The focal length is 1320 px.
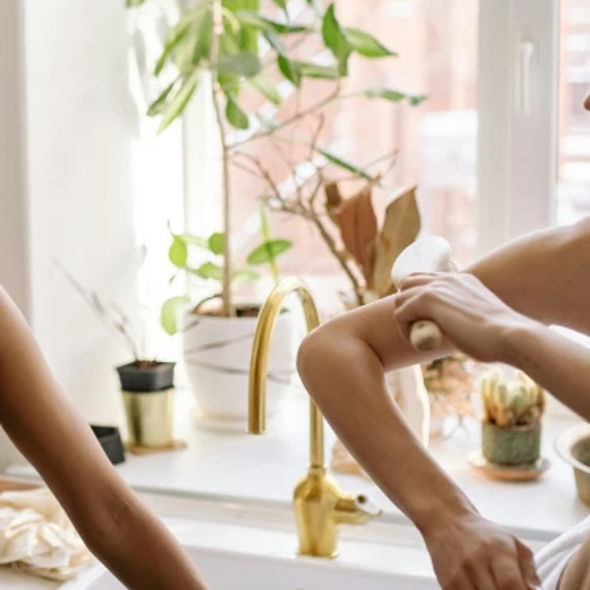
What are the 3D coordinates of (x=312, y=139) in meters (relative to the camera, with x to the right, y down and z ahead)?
(0.03, -0.27, 2.29)

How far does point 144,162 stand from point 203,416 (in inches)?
18.2

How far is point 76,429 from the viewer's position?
4.69 feet

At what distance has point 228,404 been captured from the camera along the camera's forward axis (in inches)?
89.9

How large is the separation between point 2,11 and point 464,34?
0.79 meters

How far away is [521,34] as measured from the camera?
216cm

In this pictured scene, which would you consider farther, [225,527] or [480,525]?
[225,527]

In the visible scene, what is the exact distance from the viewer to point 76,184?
2137 mm

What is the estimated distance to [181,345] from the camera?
2.43 m

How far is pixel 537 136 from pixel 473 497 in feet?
2.04

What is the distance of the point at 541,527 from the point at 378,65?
0.92 meters

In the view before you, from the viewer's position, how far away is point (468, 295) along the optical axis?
113 cm

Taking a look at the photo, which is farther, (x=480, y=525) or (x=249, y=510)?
(x=249, y=510)

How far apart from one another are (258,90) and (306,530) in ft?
2.54

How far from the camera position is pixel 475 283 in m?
1.15

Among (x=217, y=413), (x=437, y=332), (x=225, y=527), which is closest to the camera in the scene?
(x=437, y=332)

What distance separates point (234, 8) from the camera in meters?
2.23

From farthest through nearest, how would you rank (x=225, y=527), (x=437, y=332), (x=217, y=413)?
(x=217, y=413) > (x=225, y=527) > (x=437, y=332)

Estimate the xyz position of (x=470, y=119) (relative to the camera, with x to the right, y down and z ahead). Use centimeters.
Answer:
(30, -30, 229)

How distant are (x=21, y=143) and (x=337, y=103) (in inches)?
24.9

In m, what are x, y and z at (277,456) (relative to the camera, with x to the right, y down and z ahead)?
(-0.03, 0.26, 2.19)

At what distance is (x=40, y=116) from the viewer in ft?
6.66

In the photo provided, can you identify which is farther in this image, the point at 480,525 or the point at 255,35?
the point at 255,35
